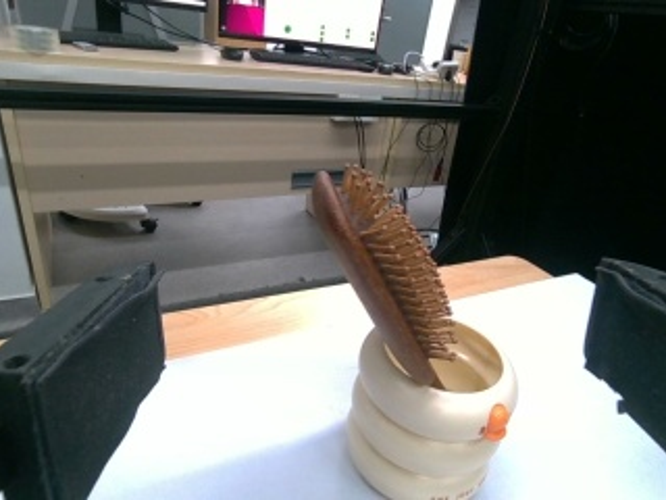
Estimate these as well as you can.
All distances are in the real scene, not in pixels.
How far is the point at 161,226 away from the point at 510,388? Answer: 184.7 centimetres
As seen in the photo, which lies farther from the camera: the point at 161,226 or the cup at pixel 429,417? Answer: the point at 161,226
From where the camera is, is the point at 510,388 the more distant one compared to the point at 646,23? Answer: no
